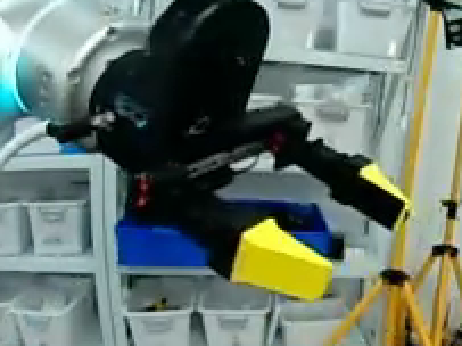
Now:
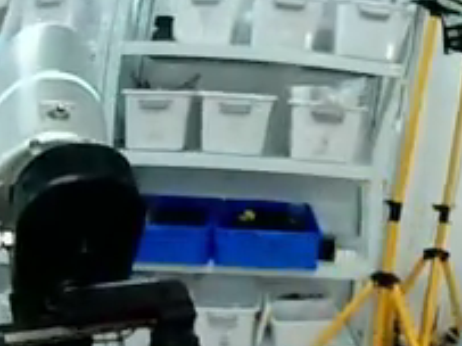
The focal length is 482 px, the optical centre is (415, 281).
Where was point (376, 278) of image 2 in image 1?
[386, 276]
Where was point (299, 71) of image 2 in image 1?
[302, 70]
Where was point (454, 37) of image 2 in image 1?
[455, 32]
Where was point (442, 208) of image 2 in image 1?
[450, 204]
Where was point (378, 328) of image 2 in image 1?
[390, 326]
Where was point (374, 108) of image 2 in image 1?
[378, 105]
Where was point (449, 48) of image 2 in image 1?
[451, 43]
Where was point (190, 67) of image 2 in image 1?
hidden
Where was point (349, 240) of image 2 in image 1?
[357, 238]
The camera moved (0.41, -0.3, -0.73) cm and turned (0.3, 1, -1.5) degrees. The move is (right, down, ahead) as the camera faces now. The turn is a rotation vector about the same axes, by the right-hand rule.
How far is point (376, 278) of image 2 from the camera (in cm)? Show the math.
Match in image 1: (386, 276)
Lens distortion: small
Without the rotation = (386, 276) rotated by (-0.3, -1, 1.5) degrees = (378, 278)
Parallax in x = 378 − 376 = 2 px, too small to triangulate
Estimated depth ≈ 187.4 cm
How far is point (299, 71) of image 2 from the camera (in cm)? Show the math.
Match in image 1: (302, 70)
Lens distortion: too large to triangulate
Estimated depth ≈ 197.3 cm
